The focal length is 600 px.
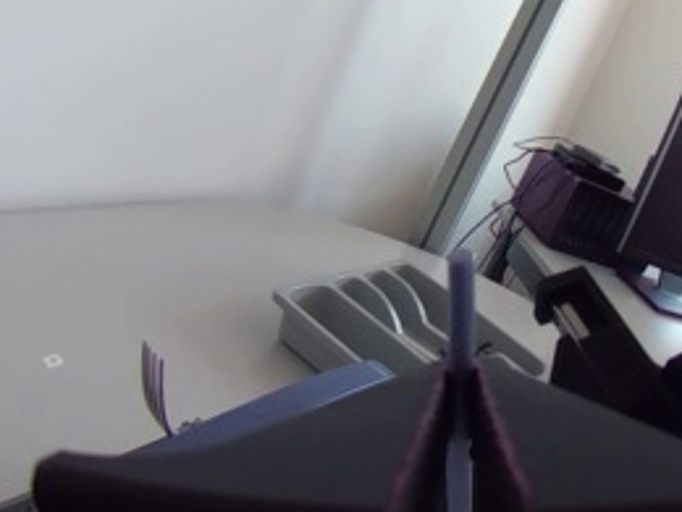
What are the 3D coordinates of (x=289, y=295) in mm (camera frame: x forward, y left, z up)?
(656, 57, -43)

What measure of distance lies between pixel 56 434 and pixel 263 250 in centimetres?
47.3

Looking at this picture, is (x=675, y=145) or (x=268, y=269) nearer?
(x=268, y=269)

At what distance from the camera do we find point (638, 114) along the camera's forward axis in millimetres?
2034

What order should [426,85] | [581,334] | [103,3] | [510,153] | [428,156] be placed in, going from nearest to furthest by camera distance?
[581,334], [103,3], [426,85], [428,156], [510,153]

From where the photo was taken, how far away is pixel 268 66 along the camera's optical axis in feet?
2.956

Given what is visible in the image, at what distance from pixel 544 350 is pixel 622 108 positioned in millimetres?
1571

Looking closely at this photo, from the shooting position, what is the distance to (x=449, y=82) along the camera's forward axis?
4.356ft

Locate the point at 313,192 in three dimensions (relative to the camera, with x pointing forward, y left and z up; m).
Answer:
(1.173, 0.056, 0.123)

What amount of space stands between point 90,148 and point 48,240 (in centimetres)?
14.8

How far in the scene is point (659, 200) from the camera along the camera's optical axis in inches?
47.61

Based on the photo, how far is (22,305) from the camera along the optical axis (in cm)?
54.3

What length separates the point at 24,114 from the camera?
638 mm

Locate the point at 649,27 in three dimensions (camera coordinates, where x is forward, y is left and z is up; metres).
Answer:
(1.958, -1.170, 0.889)

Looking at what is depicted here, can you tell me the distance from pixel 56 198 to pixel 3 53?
0.218 metres

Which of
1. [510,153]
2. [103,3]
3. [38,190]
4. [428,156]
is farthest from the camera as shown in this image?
[510,153]

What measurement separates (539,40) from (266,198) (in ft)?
1.847

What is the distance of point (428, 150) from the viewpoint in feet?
4.709

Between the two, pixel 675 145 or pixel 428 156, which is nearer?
pixel 675 145

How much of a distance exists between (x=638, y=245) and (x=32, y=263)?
1.217m

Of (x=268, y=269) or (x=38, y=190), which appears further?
(x=268, y=269)

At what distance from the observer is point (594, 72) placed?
2079 mm

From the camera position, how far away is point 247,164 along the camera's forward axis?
99.4cm
